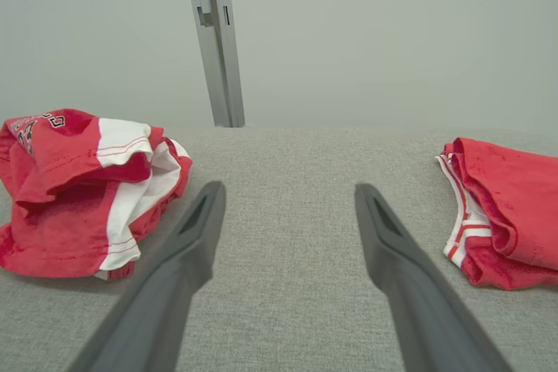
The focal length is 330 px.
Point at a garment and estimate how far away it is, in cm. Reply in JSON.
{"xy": [91, 170], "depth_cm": 21.0}
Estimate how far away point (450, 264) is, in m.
0.236
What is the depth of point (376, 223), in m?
0.087
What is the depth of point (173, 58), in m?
0.727
